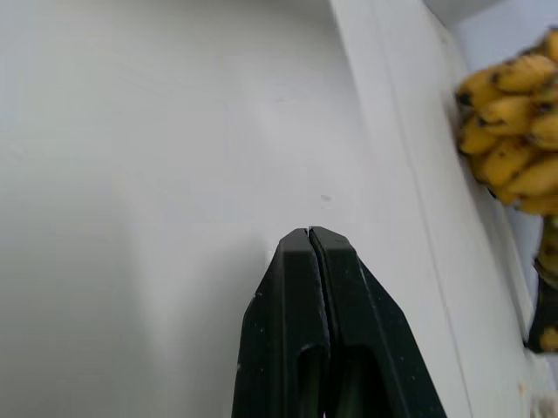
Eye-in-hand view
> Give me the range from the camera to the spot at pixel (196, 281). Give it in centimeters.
9 cm.
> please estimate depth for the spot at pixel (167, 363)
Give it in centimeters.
8 cm.
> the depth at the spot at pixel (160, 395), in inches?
3 in.
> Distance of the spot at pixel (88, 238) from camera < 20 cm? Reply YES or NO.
YES.
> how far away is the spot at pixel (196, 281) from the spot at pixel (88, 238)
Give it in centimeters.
3 cm.
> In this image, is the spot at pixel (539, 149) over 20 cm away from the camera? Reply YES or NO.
YES.
